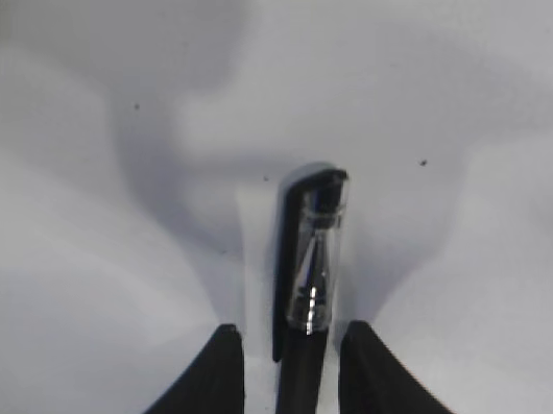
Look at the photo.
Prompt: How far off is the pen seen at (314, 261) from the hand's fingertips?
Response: My estimate: 22 mm.

